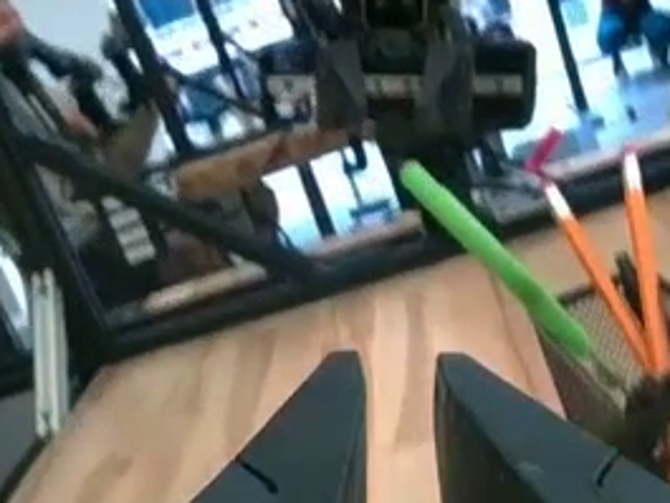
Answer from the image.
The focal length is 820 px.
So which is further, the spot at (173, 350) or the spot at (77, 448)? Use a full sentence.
Measured from the camera, the farther of the spot at (173, 350) and the spot at (77, 448) is the spot at (173, 350).
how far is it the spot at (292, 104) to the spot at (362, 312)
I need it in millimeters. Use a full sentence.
The spot at (362, 312) lies at a distance from the spot at (292, 104) of about 209 mm.
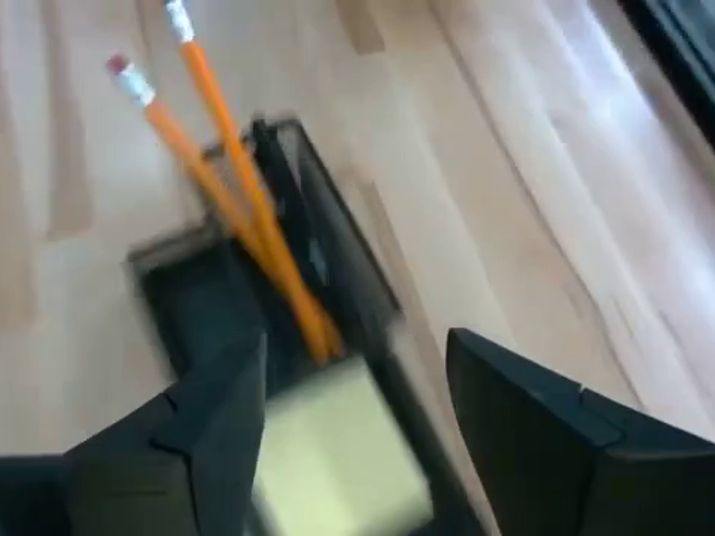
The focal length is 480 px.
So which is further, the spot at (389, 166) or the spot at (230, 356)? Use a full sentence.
Measured from the camera, the farther of the spot at (389, 166) and the spot at (230, 356) is the spot at (389, 166).
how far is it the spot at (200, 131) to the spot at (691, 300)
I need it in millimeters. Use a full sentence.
The spot at (691, 300) lies at a distance from the spot at (200, 131) of about 327 mm.
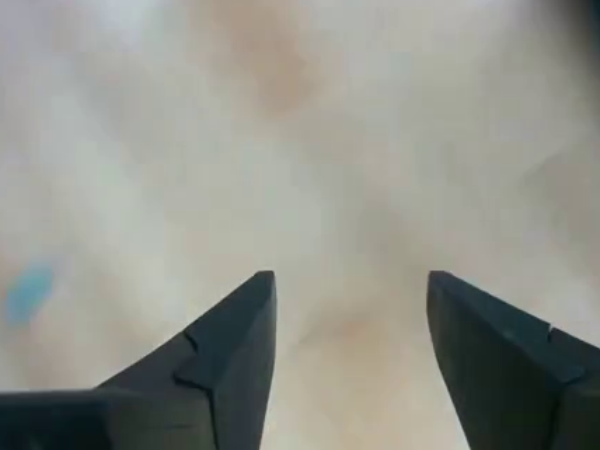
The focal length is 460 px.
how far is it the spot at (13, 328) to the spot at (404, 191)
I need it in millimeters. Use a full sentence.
The spot at (404, 191) lies at a distance from the spot at (13, 328) of about 195 mm.
